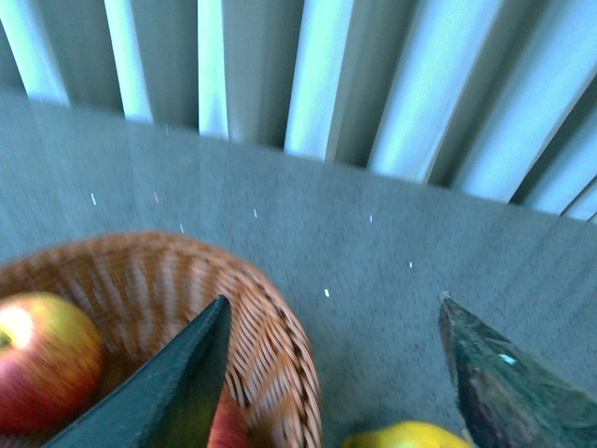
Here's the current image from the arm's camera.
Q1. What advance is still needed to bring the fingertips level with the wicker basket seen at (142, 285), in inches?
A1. Approximately 5.7 inches

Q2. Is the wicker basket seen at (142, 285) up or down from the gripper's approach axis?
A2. Down

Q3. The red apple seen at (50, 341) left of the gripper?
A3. Yep

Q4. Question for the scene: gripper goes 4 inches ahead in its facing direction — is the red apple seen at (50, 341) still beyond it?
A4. Nope

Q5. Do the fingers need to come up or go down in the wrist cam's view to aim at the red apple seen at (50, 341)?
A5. Down

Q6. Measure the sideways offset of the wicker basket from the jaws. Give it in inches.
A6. Left by 5.0 inches

